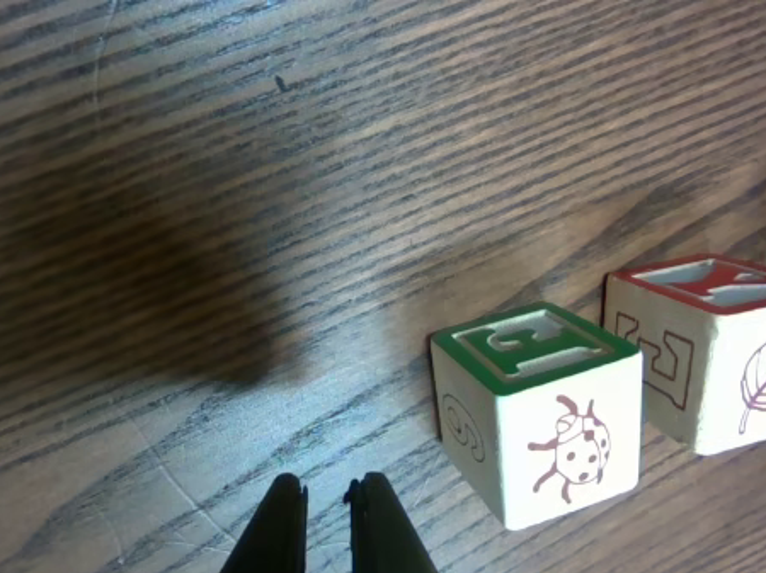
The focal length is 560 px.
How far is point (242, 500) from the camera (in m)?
0.124
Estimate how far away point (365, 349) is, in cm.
11.8
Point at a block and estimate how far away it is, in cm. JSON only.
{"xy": [538, 376], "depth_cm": 9.7}
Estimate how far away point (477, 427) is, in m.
0.104
